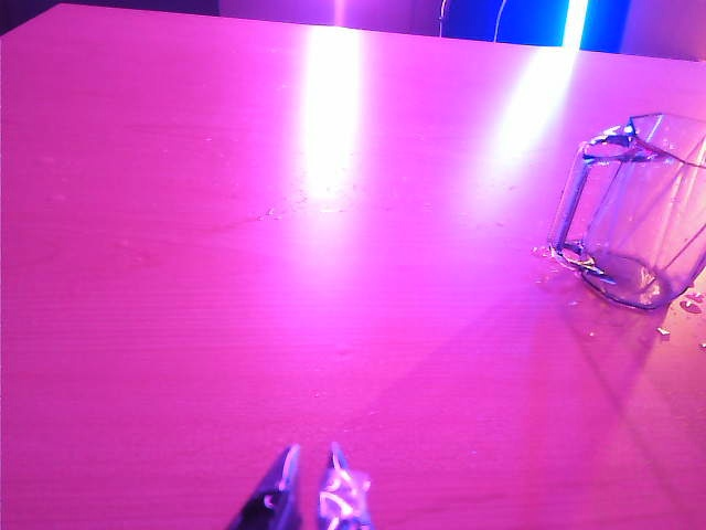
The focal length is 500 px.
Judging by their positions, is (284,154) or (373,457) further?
(284,154)

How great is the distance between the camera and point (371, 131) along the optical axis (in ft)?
1.68

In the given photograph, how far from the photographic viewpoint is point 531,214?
0.41 m

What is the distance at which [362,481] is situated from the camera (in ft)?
0.71

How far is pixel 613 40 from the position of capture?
123.1cm

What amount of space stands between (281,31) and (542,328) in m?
0.66

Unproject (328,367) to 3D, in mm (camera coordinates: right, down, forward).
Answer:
(-18, 53, 265)

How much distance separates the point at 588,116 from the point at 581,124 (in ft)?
0.11

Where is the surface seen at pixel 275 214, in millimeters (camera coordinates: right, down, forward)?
(-65, -39, 375)

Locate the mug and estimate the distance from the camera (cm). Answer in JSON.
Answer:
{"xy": [638, 215], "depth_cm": 29.4}

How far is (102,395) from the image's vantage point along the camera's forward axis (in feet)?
0.78

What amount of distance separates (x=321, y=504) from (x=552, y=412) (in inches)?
4.96

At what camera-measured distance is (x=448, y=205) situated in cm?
40.9

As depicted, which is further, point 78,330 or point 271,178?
point 271,178

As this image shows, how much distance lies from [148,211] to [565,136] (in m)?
0.44

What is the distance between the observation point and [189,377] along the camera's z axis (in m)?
0.25

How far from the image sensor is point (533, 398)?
26.3 centimetres

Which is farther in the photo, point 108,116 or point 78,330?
point 108,116
